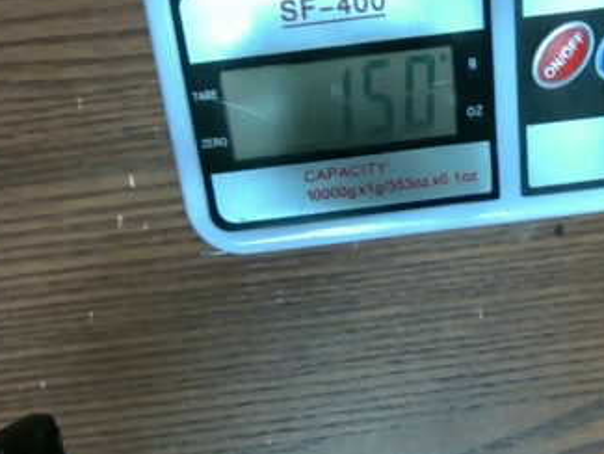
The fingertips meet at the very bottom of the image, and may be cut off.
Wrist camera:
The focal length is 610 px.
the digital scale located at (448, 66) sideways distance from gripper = right: 2.0 centimeters
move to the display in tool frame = right: 0.1 centimeters / up: 4.0 centimeters / forward: 6.4 centimeters
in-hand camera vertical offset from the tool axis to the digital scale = up: 4.7 centimeters
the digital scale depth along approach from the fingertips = 6.6 centimeters
